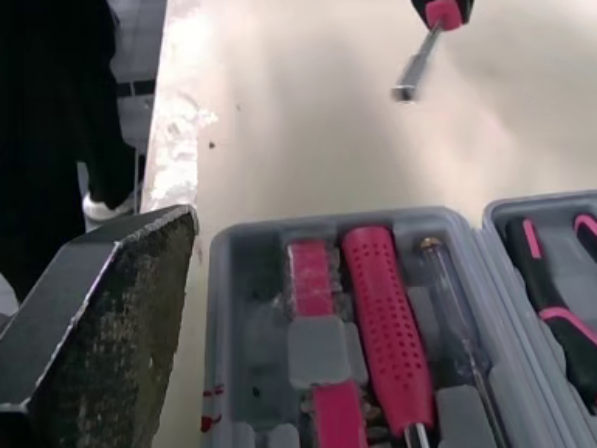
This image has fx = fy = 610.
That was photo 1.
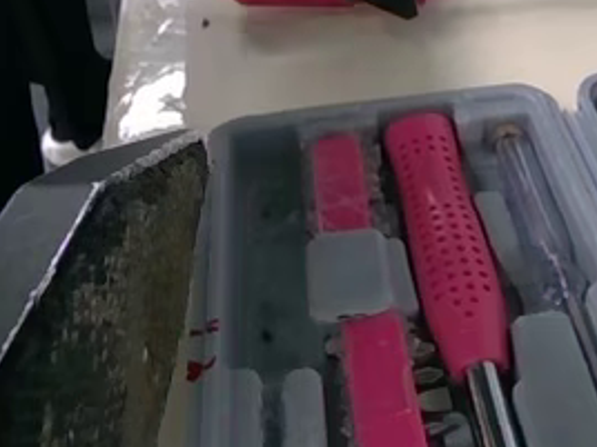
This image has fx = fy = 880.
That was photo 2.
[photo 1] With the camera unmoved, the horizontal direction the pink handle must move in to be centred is left.
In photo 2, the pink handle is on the right.
